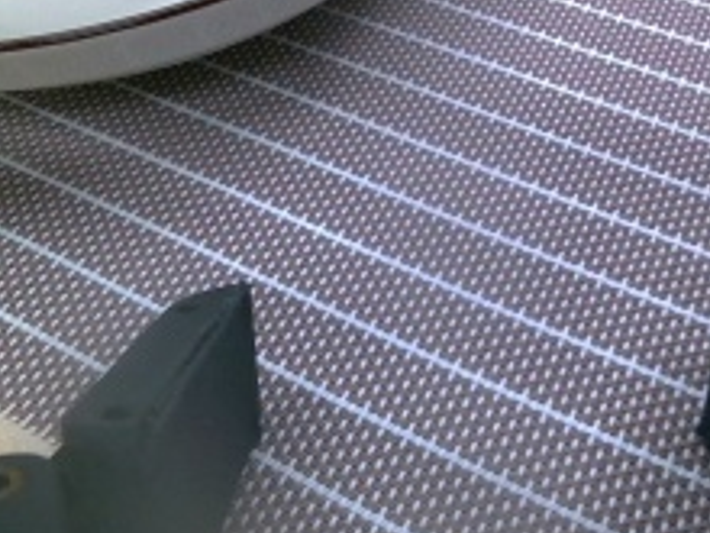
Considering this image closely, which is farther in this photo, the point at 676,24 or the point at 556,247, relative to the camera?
the point at 676,24

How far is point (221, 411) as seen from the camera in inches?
3.18

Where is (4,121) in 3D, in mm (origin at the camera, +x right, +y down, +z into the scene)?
(-69, -29, 147)

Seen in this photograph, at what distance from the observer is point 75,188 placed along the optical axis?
136 millimetres

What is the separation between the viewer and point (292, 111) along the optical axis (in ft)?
0.47

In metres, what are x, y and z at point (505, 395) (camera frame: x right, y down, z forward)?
(0.023, 0.020, 0.106)

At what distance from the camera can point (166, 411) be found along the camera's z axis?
68mm

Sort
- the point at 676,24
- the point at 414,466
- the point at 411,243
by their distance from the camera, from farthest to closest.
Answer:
the point at 676,24 > the point at 411,243 > the point at 414,466

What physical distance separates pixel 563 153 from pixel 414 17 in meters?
0.05

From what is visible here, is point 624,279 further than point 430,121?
No

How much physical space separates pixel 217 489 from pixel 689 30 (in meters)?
0.13

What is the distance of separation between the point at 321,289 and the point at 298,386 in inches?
0.69

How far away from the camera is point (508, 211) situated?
0.12 meters

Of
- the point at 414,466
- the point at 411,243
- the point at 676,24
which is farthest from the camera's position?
the point at 676,24

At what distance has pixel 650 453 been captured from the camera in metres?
0.10

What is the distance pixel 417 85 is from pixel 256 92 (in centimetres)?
3.3

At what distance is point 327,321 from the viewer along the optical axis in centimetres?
11.6

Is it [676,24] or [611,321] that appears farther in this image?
[676,24]

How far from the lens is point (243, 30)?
0.399 feet

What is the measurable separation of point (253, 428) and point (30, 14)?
4.11 inches

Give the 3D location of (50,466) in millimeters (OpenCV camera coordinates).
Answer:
(-27, 18, 65)

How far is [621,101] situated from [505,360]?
0.201 feet

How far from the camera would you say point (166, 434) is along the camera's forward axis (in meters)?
0.07
